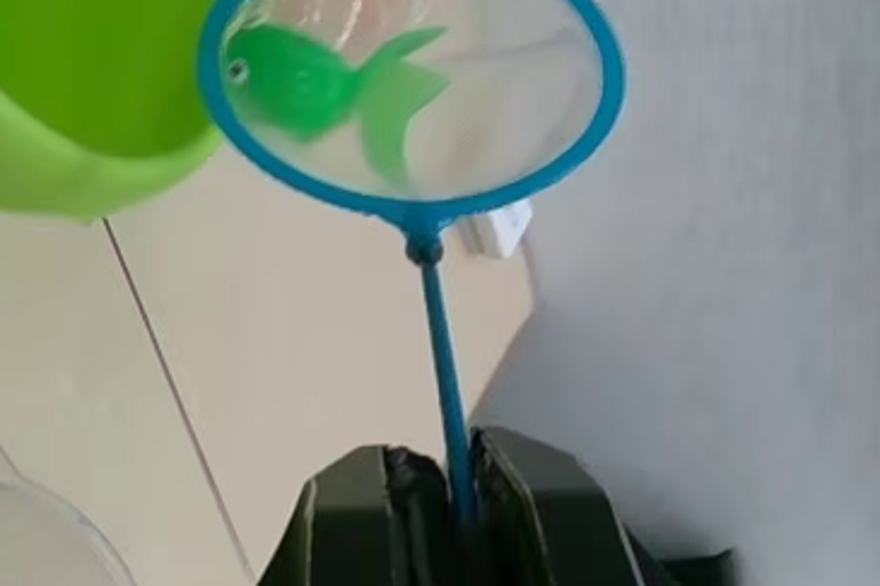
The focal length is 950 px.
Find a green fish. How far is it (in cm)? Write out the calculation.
Position in the image: (290, 85)
Edge pixels: (239, 105), (420, 108)
Span in pixels = √((420 − 239)² + (108 − 105)²) = 181 px
Real span ≈ 3.2 cm
Distance = focal length × real span ÷ span in pixels = 950 × 3.2 ÷ 181 = 16.8 cm
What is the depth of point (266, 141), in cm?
16.4
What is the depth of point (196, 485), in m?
0.350
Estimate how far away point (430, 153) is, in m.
0.164
